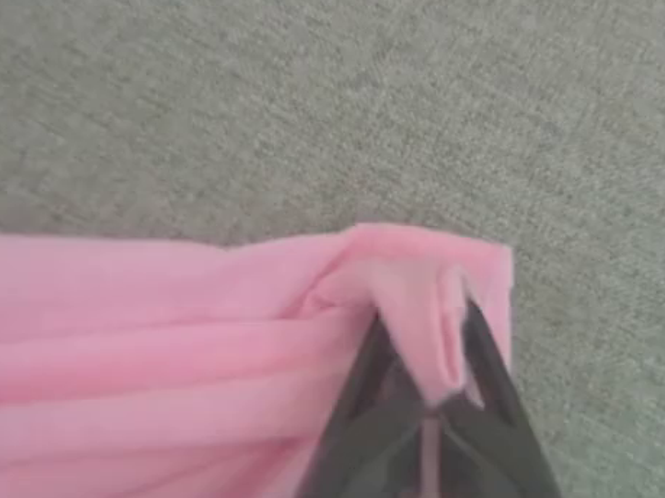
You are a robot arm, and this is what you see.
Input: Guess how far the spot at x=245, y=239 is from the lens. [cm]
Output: 10.3 centimeters.
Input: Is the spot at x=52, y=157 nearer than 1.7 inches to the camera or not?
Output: No.
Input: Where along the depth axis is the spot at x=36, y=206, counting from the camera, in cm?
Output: 10.3 centimeters.
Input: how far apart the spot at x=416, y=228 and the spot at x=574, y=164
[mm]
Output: 28 millimeters.
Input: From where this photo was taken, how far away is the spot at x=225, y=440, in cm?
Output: 9.4 centimeters.
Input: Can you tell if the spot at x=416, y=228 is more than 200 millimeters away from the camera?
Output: No.
